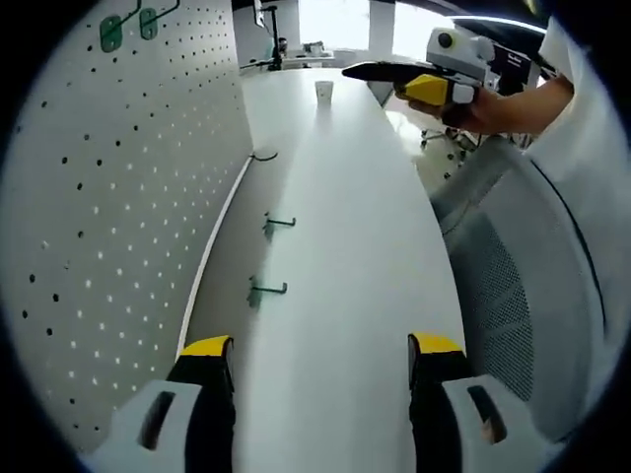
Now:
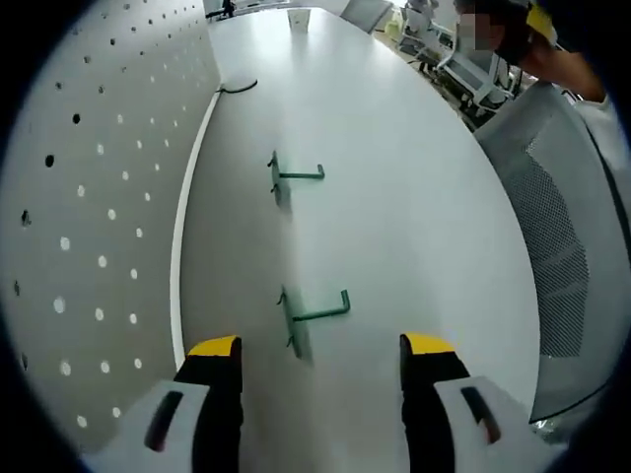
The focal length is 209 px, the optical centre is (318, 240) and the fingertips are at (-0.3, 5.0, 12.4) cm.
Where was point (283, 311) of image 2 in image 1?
[251, 283]
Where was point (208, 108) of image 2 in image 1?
[241, 170]
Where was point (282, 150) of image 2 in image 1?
[277, 207]
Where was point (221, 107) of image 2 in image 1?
[250, 170]
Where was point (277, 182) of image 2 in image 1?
[267, 224]
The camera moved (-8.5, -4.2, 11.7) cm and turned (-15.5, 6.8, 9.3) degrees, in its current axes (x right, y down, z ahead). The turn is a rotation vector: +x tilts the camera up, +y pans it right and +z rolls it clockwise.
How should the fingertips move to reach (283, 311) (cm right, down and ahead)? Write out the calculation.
Same point in image 1: (251, 283)
Lens distortion: small
Corrected for the turn = (251, 283) rotated by (15.5, -6.8, -9.3) degrees = (228, 239)
Parallax in y = 239 - 311 = -72 px
Pixels from centre = 239 - 240 = -1 px
Depth = (focal length * move down - pixels from centre * move ahead) / parallax = (209 * (-4.2) - (-1) * 11.7) / (-72) = (-877.8 - (-11.7)) / (-72) = -866.1 / (-72) = 12.0 cm
Right of the camera ≈ -2.1 cm
Down from the camera ≈ 4.3 cm
From the fingertips = (right, down, depth) - fingertips = (-2.1, 4.3, 12.0) - (-0.3, 5.0, 12.4) = (-1.8, -0.7, -0.4) cm
Between the fingers? yes
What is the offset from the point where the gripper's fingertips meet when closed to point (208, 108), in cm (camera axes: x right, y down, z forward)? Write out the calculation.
Same point in image 1: (241, 170)
Lens distortion: too large to triangulate
Depth by eye ≈ 19.3 cm
Right of the camera ≈ -13.7 cm
Down from the camera ≈ -16.3 cm
From the fingertips = (right, down, depth) - fingertips = (-13.7, -16.3, 19.3) - (-0.3, 5.0, 12.4) = (-13.4, -21.3, 6.9) cm
Between the fingers? no
